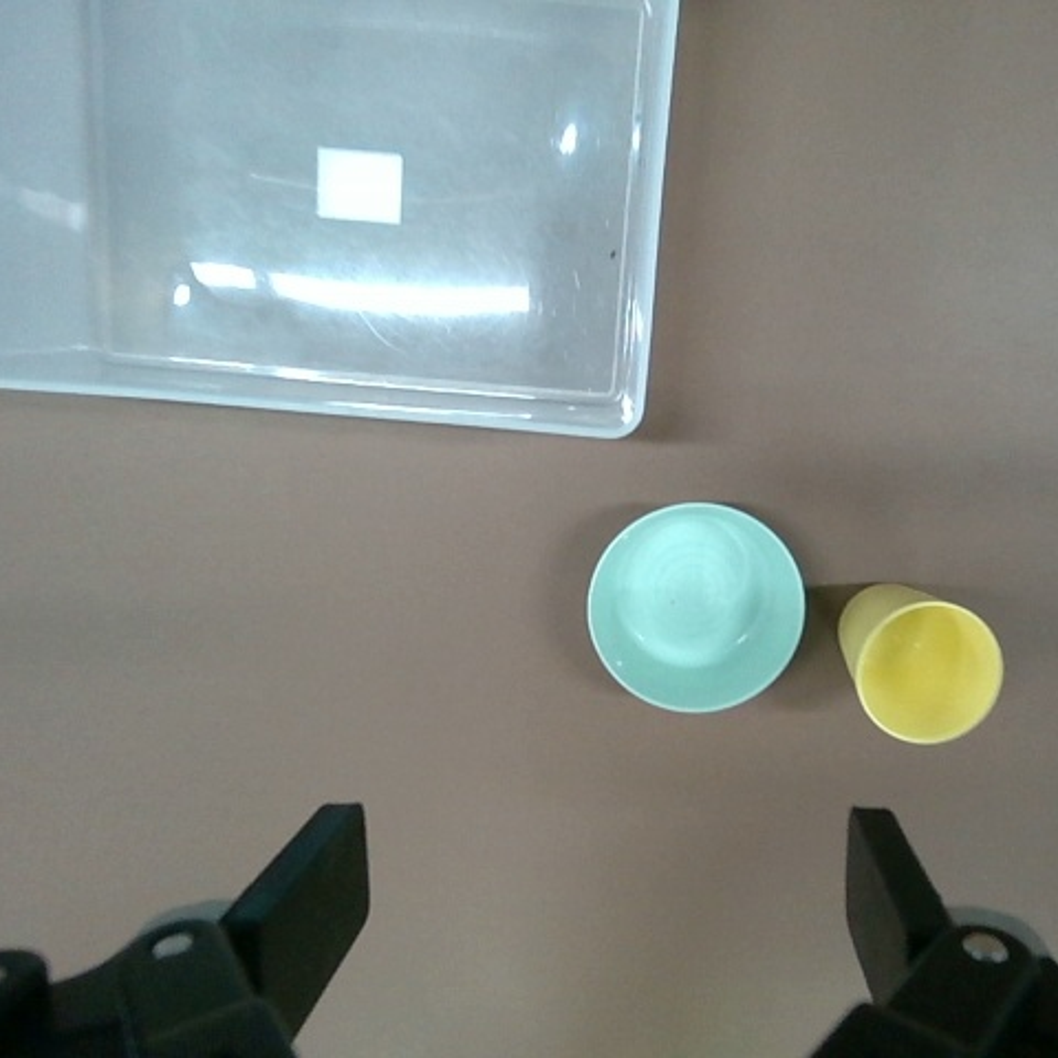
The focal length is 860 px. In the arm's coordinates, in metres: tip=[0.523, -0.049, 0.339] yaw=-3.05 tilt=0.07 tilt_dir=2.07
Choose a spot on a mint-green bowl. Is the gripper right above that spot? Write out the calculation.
Mint-green bowl: pixel (693, 589)
Where the gripper would land: (625, 557)
Error right in the image ≈ 0.040 m
Error up in the image ≈ -0.022 m
Image right, in the arm's axes = (cos(yaw), sin(yaw)) = (cos(-3.05), sin(-3.05)) = (-0.996, -0.091)
Image up, in the arm's axes = (-sin(yaw), cos(yaw)) = (0.091, -0.996)
Move = error right * image right + error up * image up = 0.040 * (-0.996, -0.091) + (-0.022) * (0.091, -0.996) = (-0.042, 0.018) m
New position = tip + move = (0.523, -0.049) + (-0.042, 0.018) = (0.481, -0.031) m
Length of the move = sqrt((-0.042)^2 + 0.018^2) = 0.046 m
Lined up (within 0.02 m)? 0.046 >= 0.02, so no
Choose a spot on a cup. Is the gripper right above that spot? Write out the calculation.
Cup: pixel (924, 660)
Where the gripper would land: (625, 557)
Error right in the image ≈ 0.174 m
Error up in the image ≈ -0.063 m
Image right, in the arm's axes = (cos(yaw), sin(yaw)) = (cos(-3.05), sin(-3.05)) = (-0.996, -0.091)
Image up, in the arm's axes = (-sin(yaw), cos(yaw)) = (0.091, -0.996)
Move = error right * image right + error up * image up = 0.174 * (-0.996, -0.091) + (-0.063) * (0.091, -0.996) = (-0.179, 0.047) m
New position = tip + move = (0.523, -0.049) + (-0.179, 0.047) = (0.344, -0.002) m
Length of the move = sqrt((-0.179)^2 + 0.047^2) = 0.185 m
Lined up (within 0.02 m)? 0.185 >= 0.02, so no
